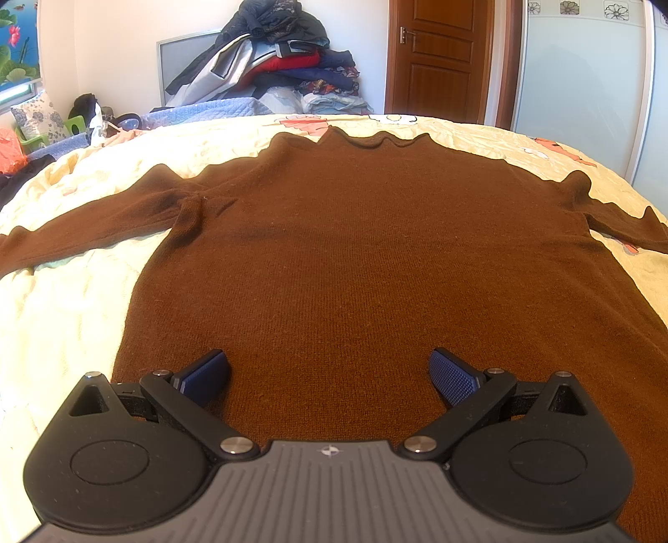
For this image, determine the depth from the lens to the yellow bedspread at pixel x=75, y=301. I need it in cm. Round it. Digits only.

17

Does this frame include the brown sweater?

yep

